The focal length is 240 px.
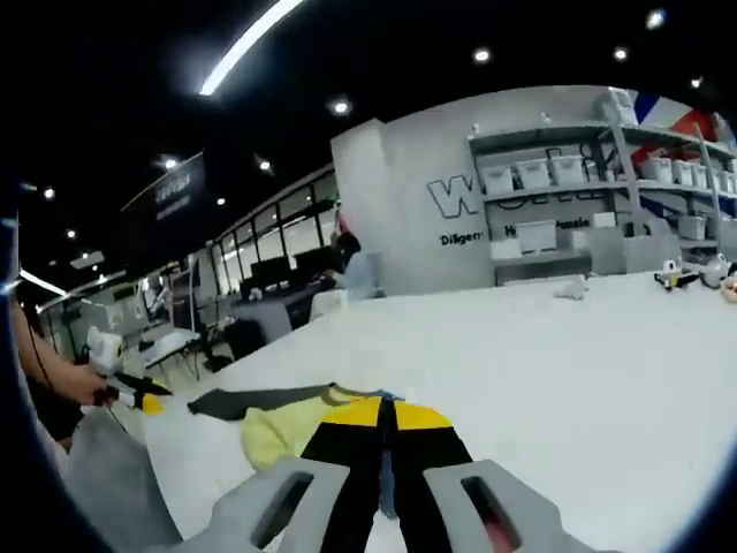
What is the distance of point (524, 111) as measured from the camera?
1.833m

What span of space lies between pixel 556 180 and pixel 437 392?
80.28 inches

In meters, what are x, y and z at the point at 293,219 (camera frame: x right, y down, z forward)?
(-1.690, -1.314, 4.332)

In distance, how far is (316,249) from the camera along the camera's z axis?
3736mm

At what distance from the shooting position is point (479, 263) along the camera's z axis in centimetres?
254.2

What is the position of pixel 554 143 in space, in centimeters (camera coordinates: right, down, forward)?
(183.9, -154.1, 176.6)

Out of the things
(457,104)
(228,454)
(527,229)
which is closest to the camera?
(228,454)

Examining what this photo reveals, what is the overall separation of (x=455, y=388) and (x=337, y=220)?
8.909 ft

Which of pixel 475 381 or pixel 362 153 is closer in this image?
pixel 475 381

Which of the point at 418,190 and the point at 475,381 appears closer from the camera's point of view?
the point at 475,381

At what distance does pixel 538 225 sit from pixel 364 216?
1.939m

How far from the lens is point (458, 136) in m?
2.293

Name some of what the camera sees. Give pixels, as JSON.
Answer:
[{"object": "grey mesh chair", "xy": [104, 495]}]

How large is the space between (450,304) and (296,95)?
2.633m

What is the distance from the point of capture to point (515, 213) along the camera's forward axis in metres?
2.225

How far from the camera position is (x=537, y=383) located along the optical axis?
34.3cm

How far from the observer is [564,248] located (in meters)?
1.728

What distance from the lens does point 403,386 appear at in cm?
46.0
